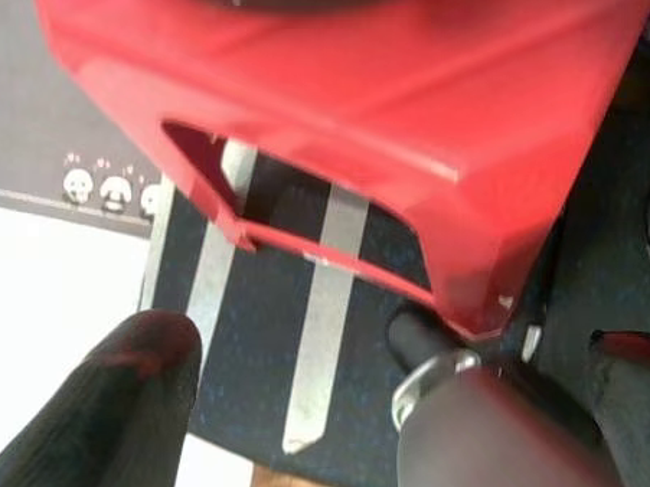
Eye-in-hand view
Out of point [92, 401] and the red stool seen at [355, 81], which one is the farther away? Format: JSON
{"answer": "red stool seen at [355, 81]"}
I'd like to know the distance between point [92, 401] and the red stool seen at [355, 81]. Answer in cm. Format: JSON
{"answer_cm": 18.7}
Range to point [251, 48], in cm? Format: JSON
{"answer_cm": 23.8}
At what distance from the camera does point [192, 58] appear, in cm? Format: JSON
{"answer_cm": 24.4}
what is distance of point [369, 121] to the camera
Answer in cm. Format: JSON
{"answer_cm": 22.8}
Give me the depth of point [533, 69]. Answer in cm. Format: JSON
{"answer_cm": 22.2}
